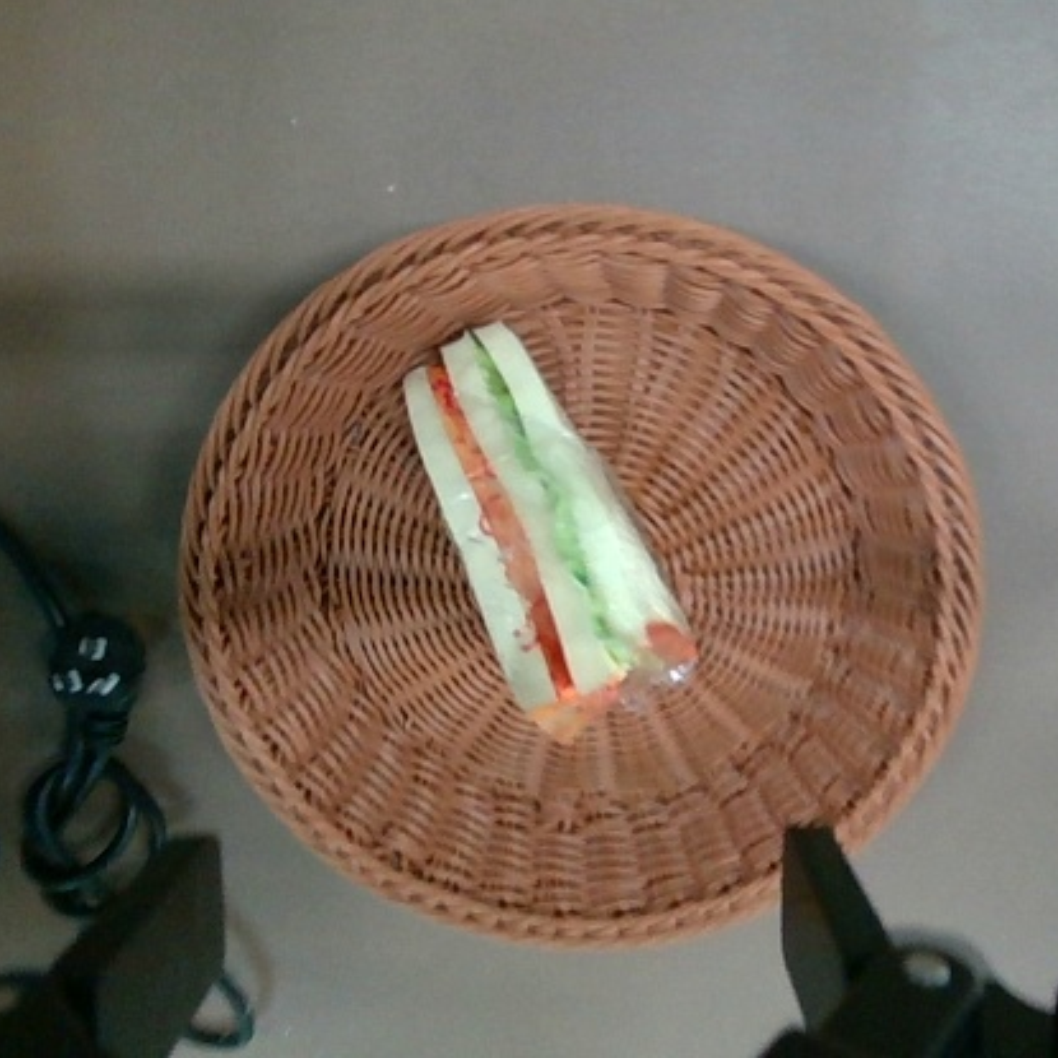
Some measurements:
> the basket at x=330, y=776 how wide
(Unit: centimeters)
About 28.9 cm.
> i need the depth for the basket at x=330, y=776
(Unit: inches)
Roughly 15.2 in.
